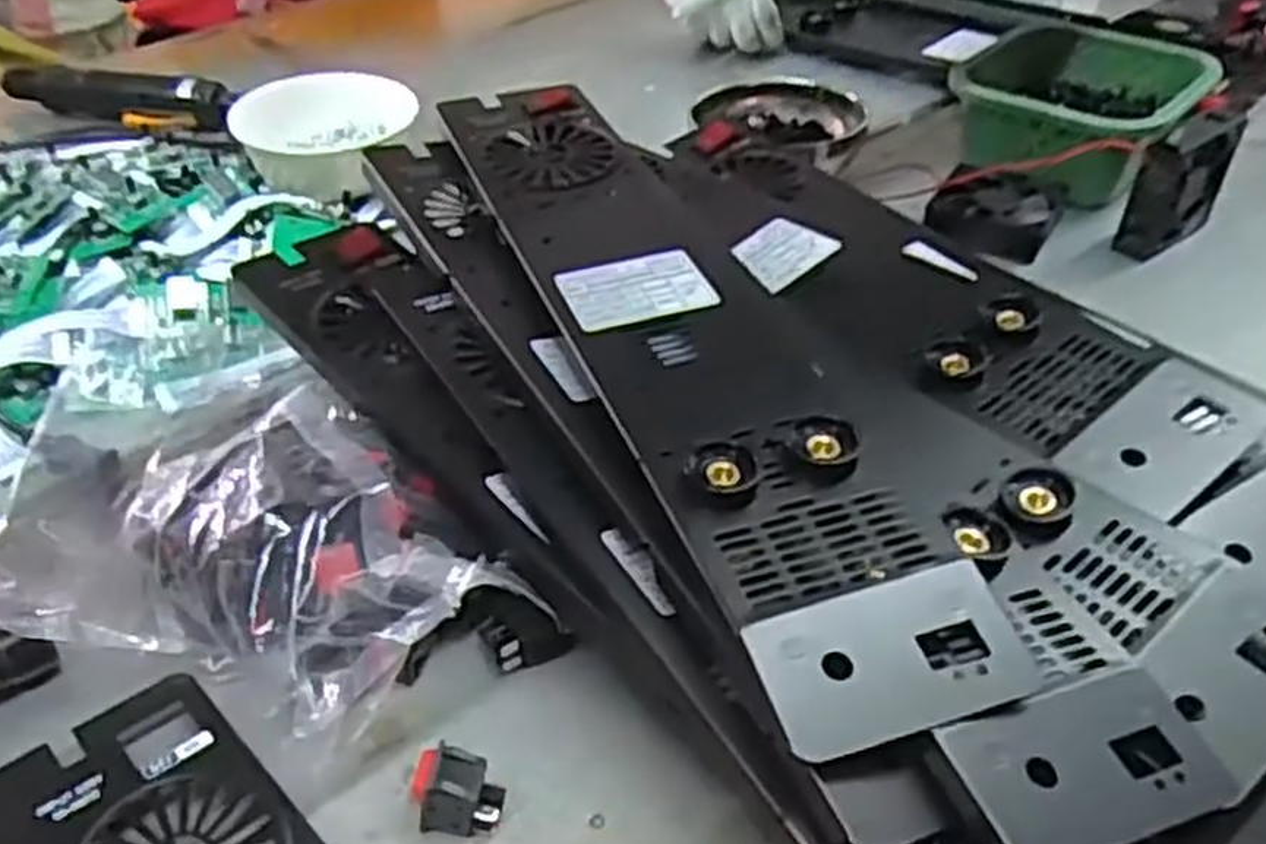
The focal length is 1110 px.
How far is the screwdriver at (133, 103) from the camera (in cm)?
98.1
